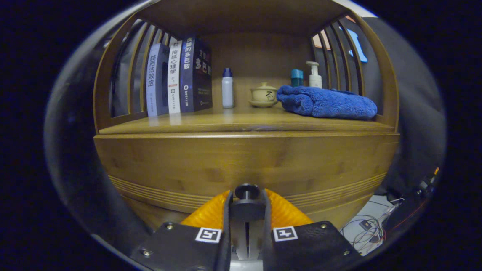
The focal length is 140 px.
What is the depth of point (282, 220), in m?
0.085
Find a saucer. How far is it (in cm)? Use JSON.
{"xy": [259, 103], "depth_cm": 36.8}
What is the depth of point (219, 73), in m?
0.435
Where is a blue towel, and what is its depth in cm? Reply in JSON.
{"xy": [310, 101], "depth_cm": 18.4}
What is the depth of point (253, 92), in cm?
37.0
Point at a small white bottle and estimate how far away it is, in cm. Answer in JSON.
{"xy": [227, 99], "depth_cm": 37.6}
